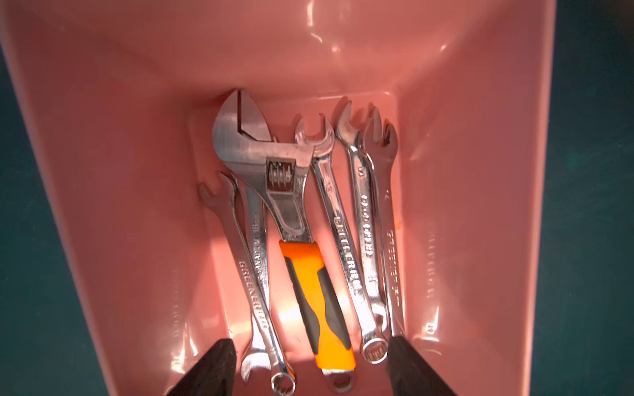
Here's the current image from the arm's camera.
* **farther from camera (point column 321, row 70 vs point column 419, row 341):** point column 419, row 341
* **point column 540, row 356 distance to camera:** 19.0 cm
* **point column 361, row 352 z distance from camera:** 16.8 cm
